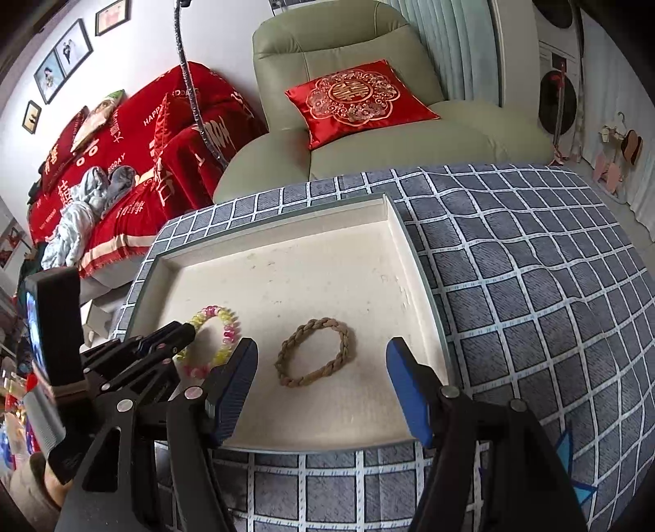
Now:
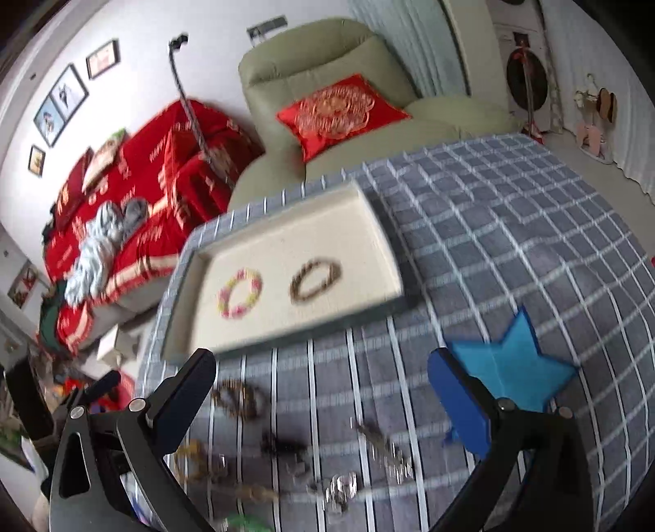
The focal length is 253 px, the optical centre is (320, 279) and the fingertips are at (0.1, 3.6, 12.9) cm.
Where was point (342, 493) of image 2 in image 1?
out of view
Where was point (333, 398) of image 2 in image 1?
[328, 526]
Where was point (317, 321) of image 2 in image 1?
[315, 437]
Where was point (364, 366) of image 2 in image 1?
[374, 493]
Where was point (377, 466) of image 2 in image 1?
out of view
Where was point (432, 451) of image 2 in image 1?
out of view
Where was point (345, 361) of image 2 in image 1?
[349, 484]
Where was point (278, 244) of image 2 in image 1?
[269, 269]
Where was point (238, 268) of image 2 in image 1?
[209, 303]
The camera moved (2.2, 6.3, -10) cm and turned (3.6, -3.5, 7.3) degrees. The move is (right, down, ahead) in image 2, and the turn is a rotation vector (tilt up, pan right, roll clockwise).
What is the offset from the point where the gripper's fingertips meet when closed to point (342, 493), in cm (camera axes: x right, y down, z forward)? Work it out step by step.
Match in image 1: out of view, so can't triangulate
Depth ~ 14.0 cm
Right of the camera ~ 1.7 cm
Down from the camera ~ 16.3 cm
Offset = (right, down, depth) - fingertips = (1.7, 16.3, 14.0) - (0.1, 3.6, 12.9) = (1.6, 12.7, 1.1) cm
Would the fingertips close on that exact spot? no
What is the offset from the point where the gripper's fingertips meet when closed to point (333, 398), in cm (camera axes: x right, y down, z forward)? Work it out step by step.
Match in image 1: (328, 526)
Lens distortion: too large to triangulate
Depth ~ 19.6 cm
Right of the camera ~ 1.0 cm
Down from the camera ~ 10.0 cm
Offset = (right, down, depth) - fingertips = (1.0, 10.0, 19.6) - (0.1, 3.6, 12.9) = (0.9, 6.4, 6.7) cm
Would the fingertips close on that exact spot? no
